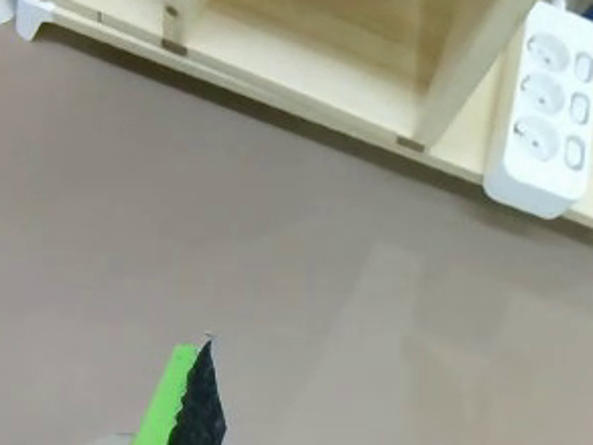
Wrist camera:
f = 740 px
the spot at pixel (417, 322) z-depth: 54.8 centimetres
the spot at pixel (265, 112) depth value: 58.9 centimetres
the spot at pixel (541, 271) range from camera: 57.9 centimetres
depth of the spot at pixel (100, 64): 58.3 centimetres
less depth (the spot at pixel (332, 149) vs the spot at pixel (466, 86)): the spot at pixel (466, 86)
depth to the spot at pixel (559, 236): 59.2 centimetres
Euclidean the spot at pixel (100, 64)–the spot at pixel (265, 112): 14.3 centimetres
